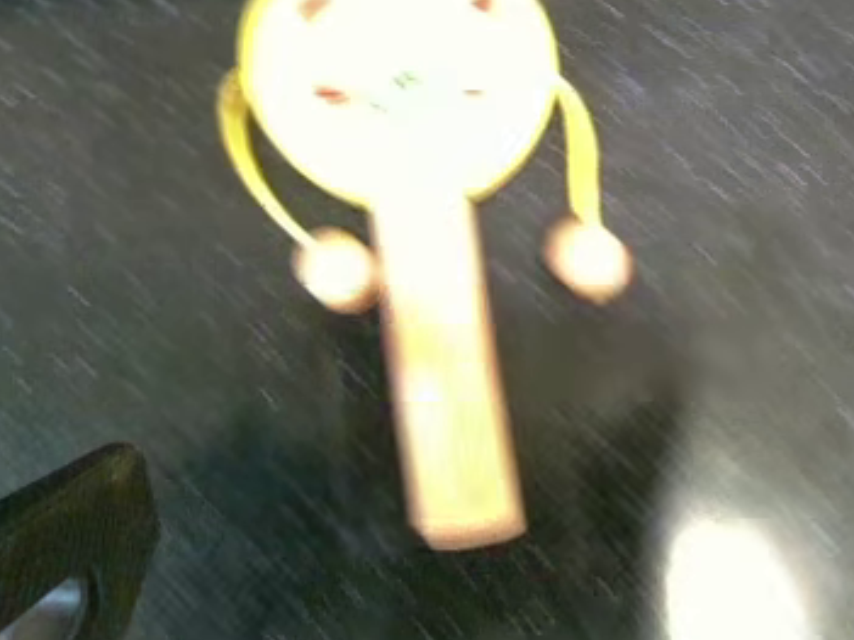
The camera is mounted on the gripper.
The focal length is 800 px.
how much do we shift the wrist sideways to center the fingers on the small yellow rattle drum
2.2 centimetres to the left.

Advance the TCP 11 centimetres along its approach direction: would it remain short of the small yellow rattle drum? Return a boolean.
False

